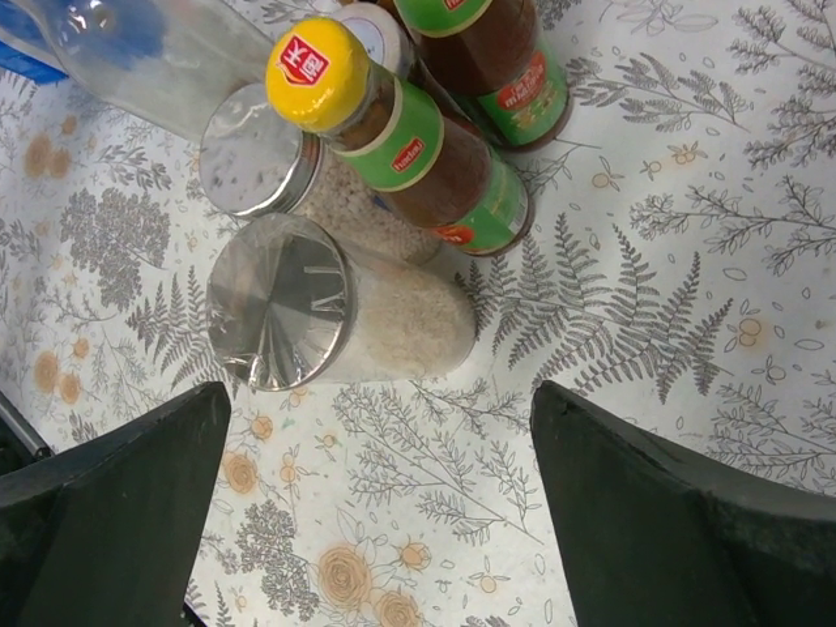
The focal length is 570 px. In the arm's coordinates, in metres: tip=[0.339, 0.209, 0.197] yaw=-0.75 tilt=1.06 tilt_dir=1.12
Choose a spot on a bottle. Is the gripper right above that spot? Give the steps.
Bottle: pixel (434, 170)
Where the gripper would land: (542, 384)
Error right in the image ≈ -0.011 m
Error up in the image ≈ 0.085 m
Image right, in the arm's axes = (cos(yaw), sin(yaw)) = (cos(-0.75), sin(-0.75)) = (0.732, -0.682)
Image up, in the arm's axes = (-sin(yaw), cos(yaw)) = (0.682, 0.732)
Move = error right × image right + error up × image up = -0.011 × (0.732, -0.682) + 0.085 × (0.682, 0.732) = (0.050, 0.070) m
Goal = tip + move = (0.339, 0.209) + (0.050, 0.070) = (0.389, 0.279) m
Length of the move = √(0.050² + 0.070²) = 0.086 m
Lined up (within 0.02 m)? 0.086 ≥ 0.02, so no
